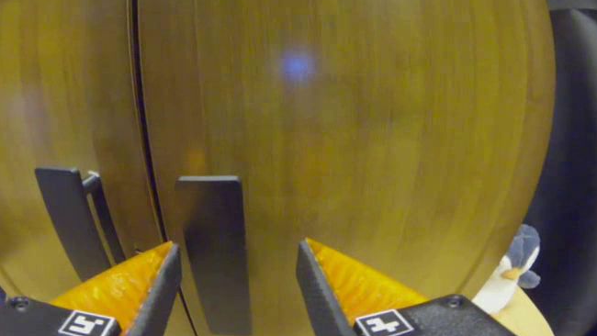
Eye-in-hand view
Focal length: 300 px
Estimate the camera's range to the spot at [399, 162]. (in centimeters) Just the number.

16.6

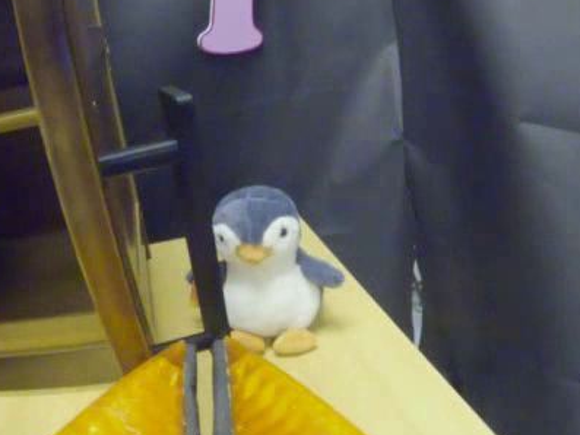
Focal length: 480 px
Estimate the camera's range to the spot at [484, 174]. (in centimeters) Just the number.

79.9

